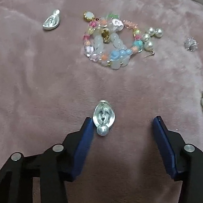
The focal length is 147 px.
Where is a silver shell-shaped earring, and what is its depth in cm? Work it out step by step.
Location: (102, 115)
Edges: (93, 112), (113, 124)
Span in pixels = sqrt((113 - 93)^2 + (124 - 112)^2) = 23 px
Physical span: about 1.8 cm
Distance = focal length * physical span / span in pixels = 147 * 1.8 / 23 = 11.5 cm
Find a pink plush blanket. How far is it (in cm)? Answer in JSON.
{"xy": [24, 62], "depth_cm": 12.5}
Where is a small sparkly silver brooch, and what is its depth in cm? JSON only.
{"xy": [191, 44], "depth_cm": 18.4}
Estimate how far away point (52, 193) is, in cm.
4.4
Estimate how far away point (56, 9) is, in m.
0.170
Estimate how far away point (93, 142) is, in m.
0.106
